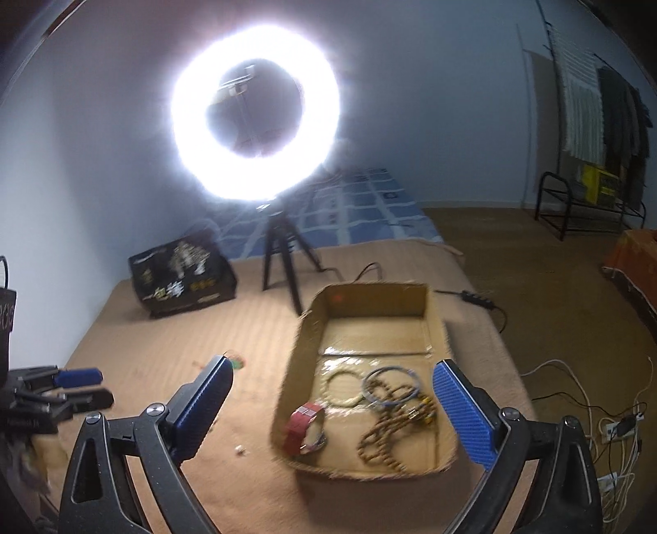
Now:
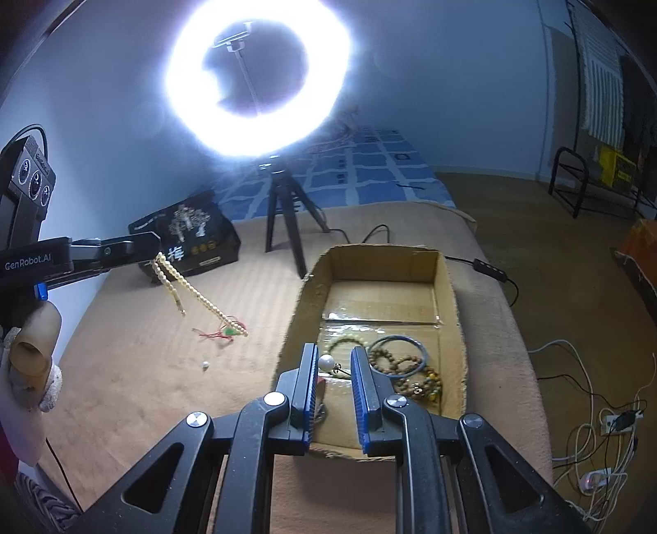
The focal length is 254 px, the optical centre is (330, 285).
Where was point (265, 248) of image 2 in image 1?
[262, 286]
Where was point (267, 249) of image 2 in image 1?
[264, 288]
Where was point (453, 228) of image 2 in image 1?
[441, 263]
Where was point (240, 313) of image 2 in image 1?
[240, 347]
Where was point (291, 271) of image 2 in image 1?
[288, 308]
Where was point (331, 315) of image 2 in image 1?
[327, 350]
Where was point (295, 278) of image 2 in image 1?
[292, 315]
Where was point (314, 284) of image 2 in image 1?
[311, 320]
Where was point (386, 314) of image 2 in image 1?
[380, 346]
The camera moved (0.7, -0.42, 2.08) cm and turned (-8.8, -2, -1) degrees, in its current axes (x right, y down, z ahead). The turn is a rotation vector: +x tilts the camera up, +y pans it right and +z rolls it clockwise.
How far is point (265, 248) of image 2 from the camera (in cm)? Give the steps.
In image 1: (262, 286)
Lens distortion: small
With the camera's turn undone = (262, 286) rotated by (8.8, 2, 1) degrees = (271, 246)
Parallax in x = 271 − 265 = 6 px, too small to triangulate
Depth ≈ 50.0 cm
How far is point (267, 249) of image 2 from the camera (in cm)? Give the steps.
In image 1: (264, 288)
Lens distortion: small
With the camera's turn undone = (264, 288) rotated by (8.8, 2, 1) degrees = (273, 248)
Parallax in x = 273 − 267 = 6 px, too small to triangulate
Depth ≈ 49.9 cm
